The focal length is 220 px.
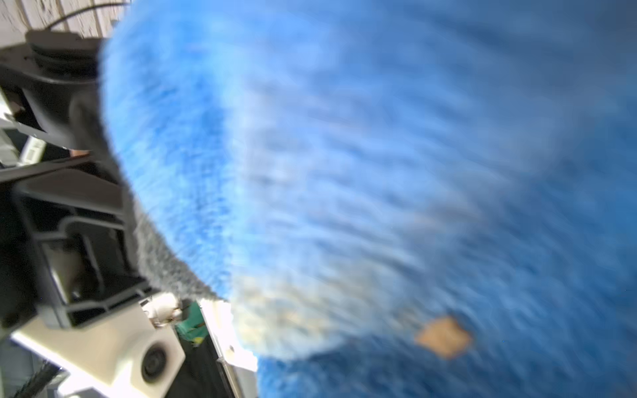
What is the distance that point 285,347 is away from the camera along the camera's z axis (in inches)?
2.26

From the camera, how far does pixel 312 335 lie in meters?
0.06

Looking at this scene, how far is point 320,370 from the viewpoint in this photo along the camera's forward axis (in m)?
0.06

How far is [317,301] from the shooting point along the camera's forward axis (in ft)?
0.18

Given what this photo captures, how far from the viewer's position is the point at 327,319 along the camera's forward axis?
5.5 cm

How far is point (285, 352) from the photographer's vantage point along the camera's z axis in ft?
0.19

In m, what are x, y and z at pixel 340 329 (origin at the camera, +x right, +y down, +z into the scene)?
(0.007, 0.030, 0.055)

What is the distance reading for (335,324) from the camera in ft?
0.18

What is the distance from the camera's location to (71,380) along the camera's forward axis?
128 millimetres

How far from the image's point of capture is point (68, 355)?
0.390 feet
